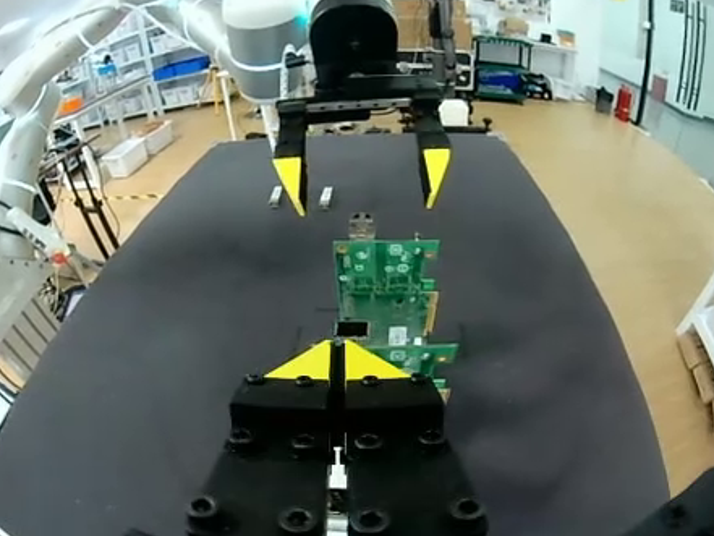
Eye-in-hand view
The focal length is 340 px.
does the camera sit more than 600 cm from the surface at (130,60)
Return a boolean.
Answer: False
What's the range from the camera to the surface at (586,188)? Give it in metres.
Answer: Roughly 1.865 m from the viewpoint.
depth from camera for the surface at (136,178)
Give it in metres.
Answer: Its depth is about 2.450 m.
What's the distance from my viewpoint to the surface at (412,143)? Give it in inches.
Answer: 26.1 in, roughly.
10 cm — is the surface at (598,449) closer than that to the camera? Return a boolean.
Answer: False
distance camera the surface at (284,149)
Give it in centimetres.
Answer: Approximately 23.1 cm.
